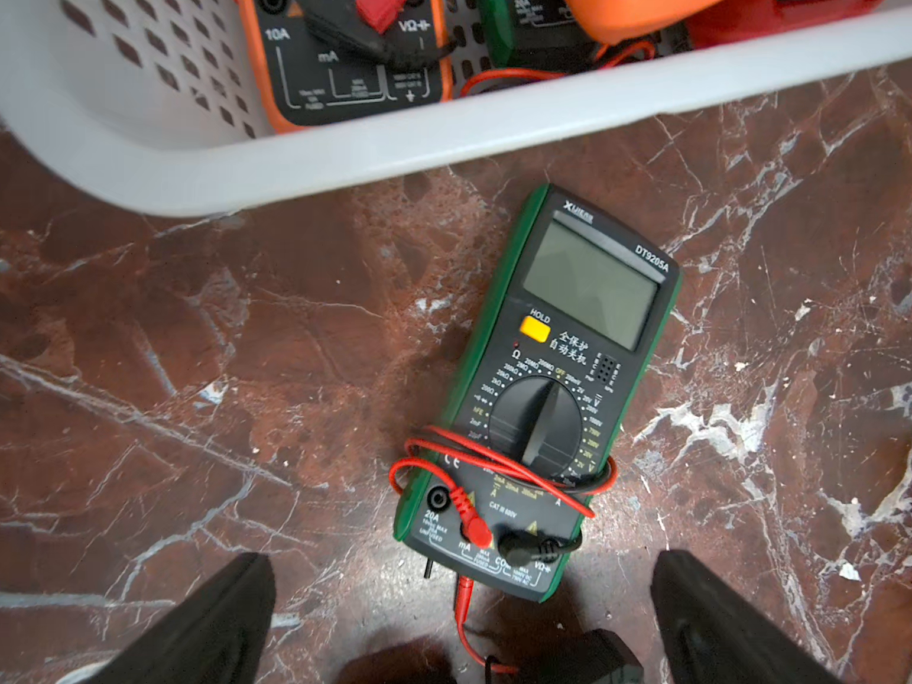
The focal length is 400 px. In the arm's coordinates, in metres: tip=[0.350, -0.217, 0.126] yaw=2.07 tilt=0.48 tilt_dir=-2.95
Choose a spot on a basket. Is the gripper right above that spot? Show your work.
Basket: at (510, 126)
Going straight down, the gripper lands at: (435, 472)
Offset right in the image ≈ 0.014 m
Offset up in the image ≈ 0.104 m
Image right, in the arm's axes = (cos(yaw), sin(yaw)) = (cos(2.07), sin(2.07)) = (-0.479, 0.878)
Image up, in the arm's axes = (-sin(yaw), cos(yaw)) = (-0.878, -0.479)
Move = offset right × image right + offset up × image up = 0.014 × (-0.479, 0.878) + 0.104 × (-0.878, -0.479) = (-0.098, -0.038) m
New position = tip + move = (0.350, -0.217) + (-0.098, -0.038) = (0.252, -0.255) m
Distance to move = √((-0.098)² + (-0.038)²) = 0.105 m
Lined up (within 0.02 m)? 0.105 ≥ 0.02, so no
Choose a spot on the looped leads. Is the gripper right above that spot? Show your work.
Looped leads: at (487, 454)
Going straight down, the gripper lands at: (435, 472)
Offset right in the image ≈ 0.021 m
Offset up in the image ≈ 0.008 m
Image right, in the arm's axes = (cos(yaw), sin(yaw)) = (cos(2.07), sin(2.07)) = (-0.479, 0.878)
Image up, in the arm's axes = (-sin(yaw), cos(yaw)) = (-0.878, -0.479)
Move = offset right × image right + offset up × image up = 0.021 × (-0.479, 0.878) + 0.008 × (-0.878, -0.479) = (-0.017, 0.015) m
New position = tip + move = (0.350, -0.217) + (-0.017, 0.015) = (0.333, -0.202) m
Distance to move = √((-0.017)² + 0.015²) = 0.023 m
Lined up (within 0.02 m)? 0.023 ≥ 0.02, so no
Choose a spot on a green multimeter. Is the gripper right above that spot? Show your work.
Green multimeter: at (542, 394)
Going straight down, the gripper lands at: (435, 472)
Offset right in the image ≈ 0.049 m
Offset up in the image ≈ 0.030 m
Image right, in the arm's axes = (cos(yaw), sin(yaw)) = (cos(2.07), sin(2.07)) = (-0.479, 0.878)
Image up, in the arm's axes = (-sin(yaw), cos(yaw)) = (-0.878, -0.479)
Move = offset right × image right + offset up × image up = 0.049 × (-0.479, 0.878) + 0.030 × (-0.878, -0.479) = (-0.050, 0.029) m
New position = tip + move = (0.350, -0.217) + (-0.050, 0.029) = (0.300, -0.188) m
Distance to move = √((-0.050)² + 0.029²) = 0.058 m
Lined up (within 0.02 m)? 0.058 ≥ 0.02, so no
